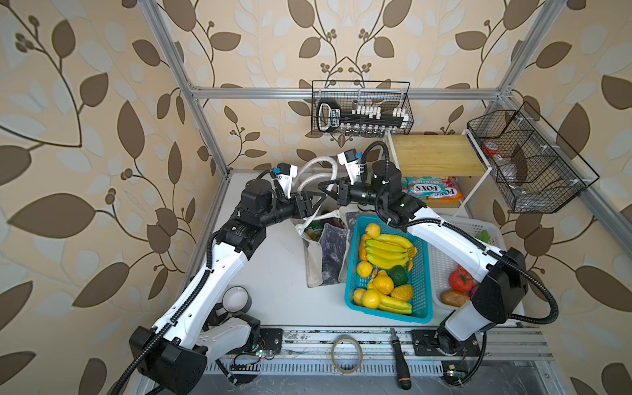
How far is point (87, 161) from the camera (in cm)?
56.1
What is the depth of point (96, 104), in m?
0.582
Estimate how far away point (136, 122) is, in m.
0.713
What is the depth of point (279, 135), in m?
1.104
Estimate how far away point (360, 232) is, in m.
0.961
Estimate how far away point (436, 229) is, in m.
0.520
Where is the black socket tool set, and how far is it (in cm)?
(364, 121), 84.9 cm
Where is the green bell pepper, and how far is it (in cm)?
(398, 273), 83.3 cm
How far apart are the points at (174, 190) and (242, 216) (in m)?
0.491
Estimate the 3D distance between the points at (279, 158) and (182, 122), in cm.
43.1
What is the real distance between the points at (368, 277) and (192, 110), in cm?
94.6
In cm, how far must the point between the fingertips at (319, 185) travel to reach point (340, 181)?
7.9
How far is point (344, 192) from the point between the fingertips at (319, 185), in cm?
10.3
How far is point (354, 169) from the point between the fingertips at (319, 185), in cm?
11.7
